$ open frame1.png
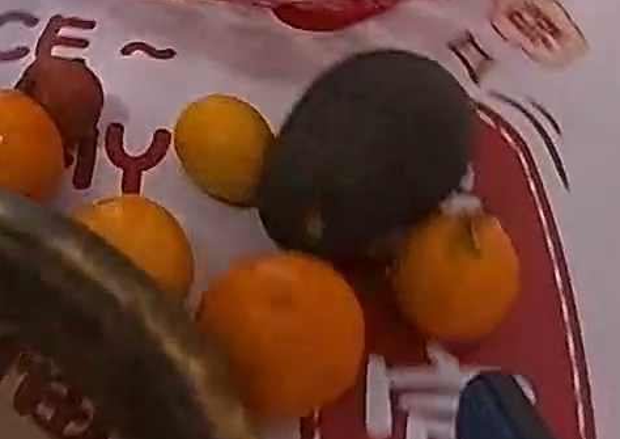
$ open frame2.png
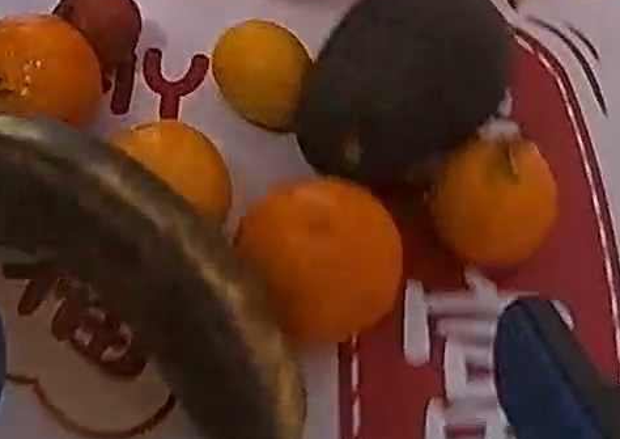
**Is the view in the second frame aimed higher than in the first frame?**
no

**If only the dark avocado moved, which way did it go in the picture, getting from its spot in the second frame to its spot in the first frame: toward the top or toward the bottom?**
toward the bottom

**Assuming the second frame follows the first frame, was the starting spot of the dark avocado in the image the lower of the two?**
yes

